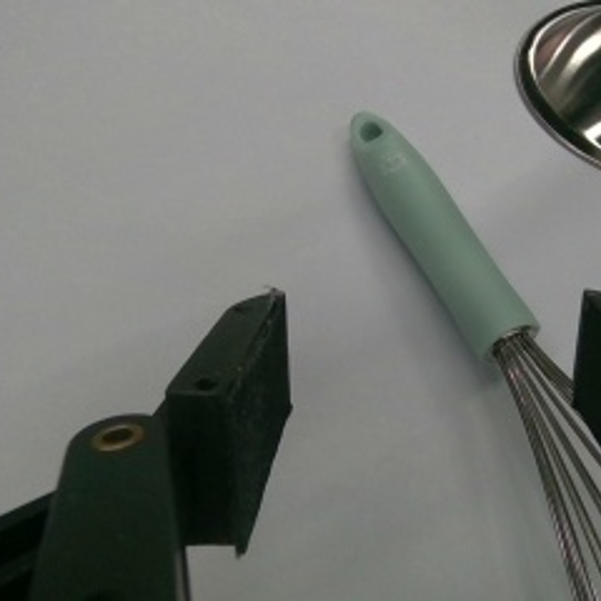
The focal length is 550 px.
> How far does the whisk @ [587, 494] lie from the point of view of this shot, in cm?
17 cm
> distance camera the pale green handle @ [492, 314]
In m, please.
0.17 m
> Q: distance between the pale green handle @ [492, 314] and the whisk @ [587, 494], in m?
0.06 m
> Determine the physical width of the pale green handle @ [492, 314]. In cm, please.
2 cm
